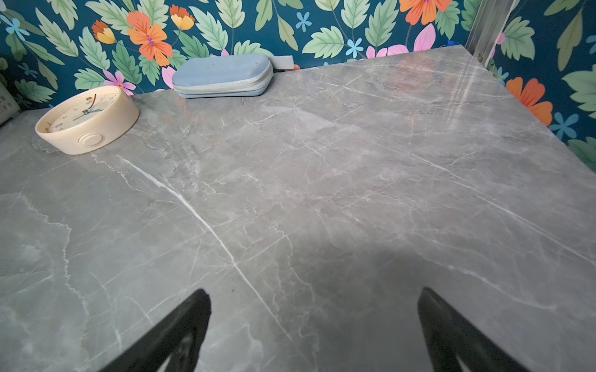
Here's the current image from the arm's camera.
[request] How far from the camera would you say point column 355, row 263 is? No need to be exact.
[reply] 17 centimeters
[request] Checking: how far is point column 280, row 346 from my camera right now? No need to be exact.
[reply] 14 centimeters
[request] If you stretched a string from point column 373, row 346 straight to point column 237, row 207, how long would it be? No need to be exact.
[reply] 16 centimeters
[request] How far from the camera would you say point column 89, row 295 is? No need to be exact.
[reply] 18 centimeters
